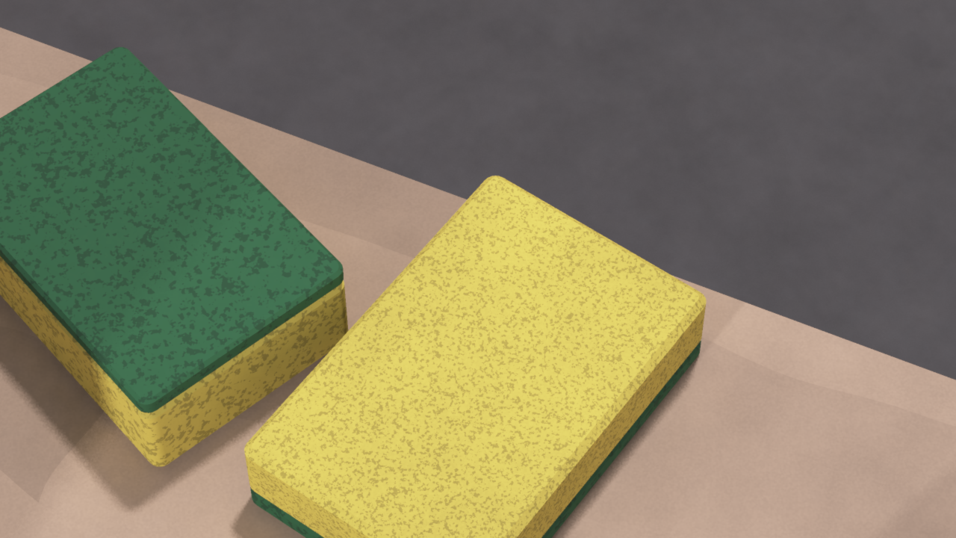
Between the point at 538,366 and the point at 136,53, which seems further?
the point at 136,53

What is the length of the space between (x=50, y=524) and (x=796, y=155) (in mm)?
1152

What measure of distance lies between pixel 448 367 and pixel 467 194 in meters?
1.08

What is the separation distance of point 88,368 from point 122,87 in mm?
82

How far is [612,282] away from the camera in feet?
2.12

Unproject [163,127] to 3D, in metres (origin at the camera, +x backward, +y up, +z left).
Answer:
(-0.666, 0.038, 0.084)

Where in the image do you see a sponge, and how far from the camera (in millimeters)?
(480, 382), 628 millimeters

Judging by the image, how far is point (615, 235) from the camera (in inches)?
66.61

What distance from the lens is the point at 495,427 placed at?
62.1cm

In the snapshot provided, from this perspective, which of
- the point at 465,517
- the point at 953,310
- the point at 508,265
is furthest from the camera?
the point at 953,310

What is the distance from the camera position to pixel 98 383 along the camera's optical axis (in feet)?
2.10

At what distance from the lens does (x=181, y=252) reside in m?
0.64

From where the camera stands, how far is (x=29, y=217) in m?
0.65

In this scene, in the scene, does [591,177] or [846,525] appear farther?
[591,177]

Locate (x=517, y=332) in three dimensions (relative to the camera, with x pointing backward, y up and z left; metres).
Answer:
(-0.637, -0.016, -0.010)

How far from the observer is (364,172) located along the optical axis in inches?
27.51

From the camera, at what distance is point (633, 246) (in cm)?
168.7

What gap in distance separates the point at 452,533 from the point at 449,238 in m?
0.09
